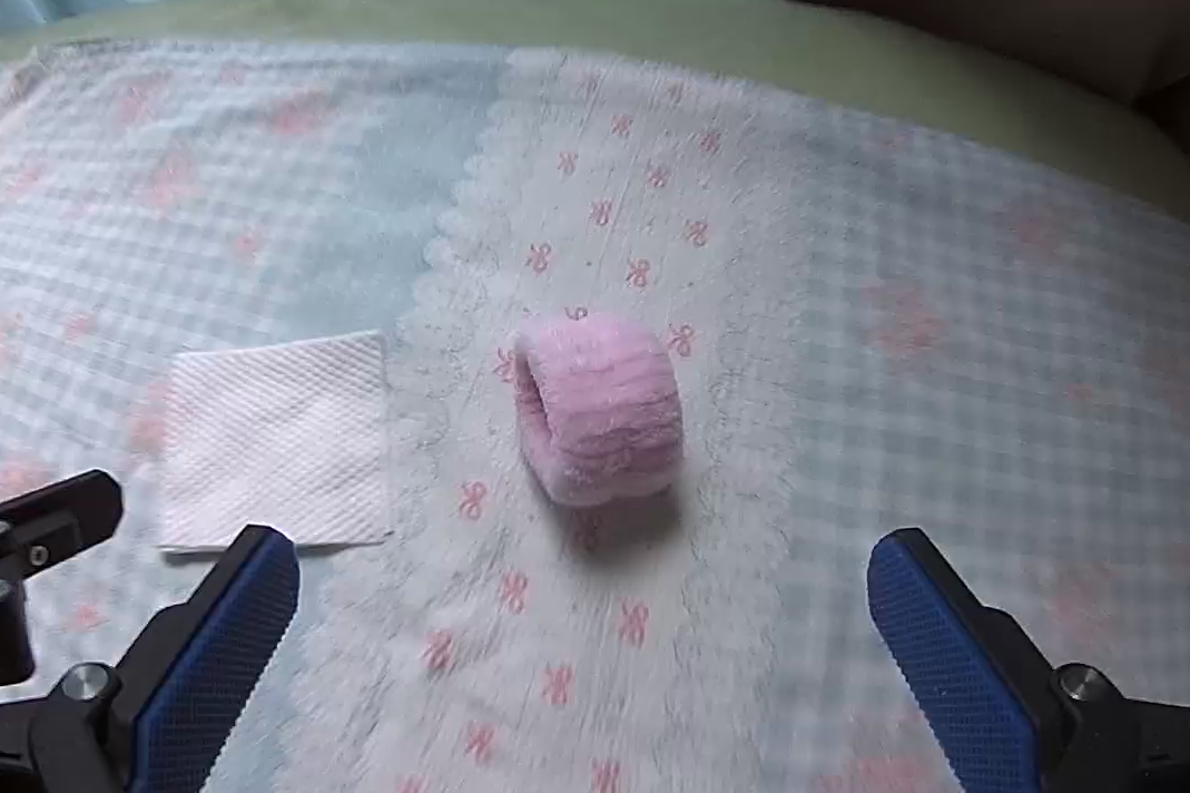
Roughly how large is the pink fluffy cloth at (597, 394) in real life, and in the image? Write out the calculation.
True span ≈ 6.7 cm
Endpoints: (591, 314), (606, 500)
Span in the image = √((606 - 591)² + (500 - 314)²) = 187 px
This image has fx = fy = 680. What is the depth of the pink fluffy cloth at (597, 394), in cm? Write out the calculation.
Distance from the camera = focal length · true span / span in the image = 680 · 6.7 / 187 = 24.4 cm
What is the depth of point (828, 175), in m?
0.338
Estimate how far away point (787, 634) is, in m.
0.231
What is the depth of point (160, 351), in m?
0.304
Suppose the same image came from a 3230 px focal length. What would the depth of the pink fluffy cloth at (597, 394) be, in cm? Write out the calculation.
Distance from the camera = focal length · true span / span in the image = 3230 · 6.7 / 187 = 115.7 cm
